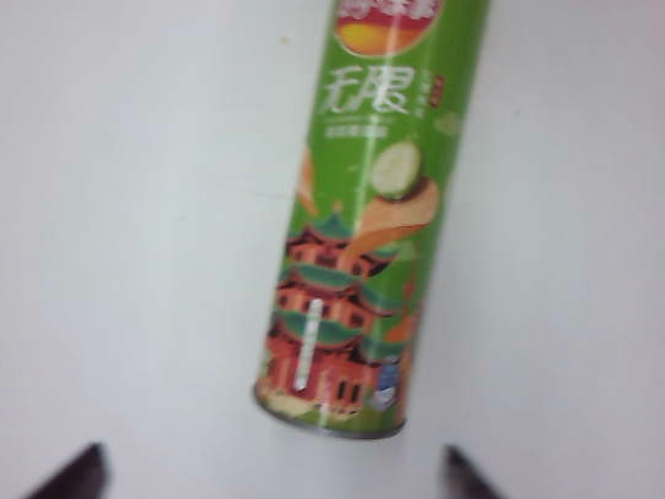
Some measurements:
Say which is more distant from the camera: the spot at 307,339 or the spot at 423,432. spot at 423,432
Between the spot at 16,439 and the spot at 326,104, which is nearer the lens? spot at 326,104
What's the depth to the spot at 637,314, in cm? Leave out the unit. 25.4
For this image, determine the depth of the spot at 49,351. Report lengths in cm. Leave out the unit. 31.4
